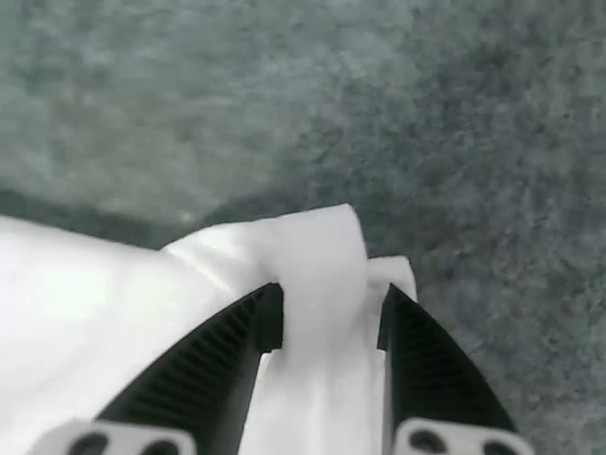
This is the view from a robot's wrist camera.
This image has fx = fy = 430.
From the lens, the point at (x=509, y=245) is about 12.9 cm away.
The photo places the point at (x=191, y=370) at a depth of 9.3 cm.
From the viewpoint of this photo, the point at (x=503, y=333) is 13.4 cm away.
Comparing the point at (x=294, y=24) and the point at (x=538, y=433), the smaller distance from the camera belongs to the point at (x=294, y=24).
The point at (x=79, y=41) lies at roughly 11.5 cm from the camera.
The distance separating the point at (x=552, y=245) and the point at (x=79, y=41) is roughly 14.7 cm.
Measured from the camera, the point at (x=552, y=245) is 12.9 cm away.
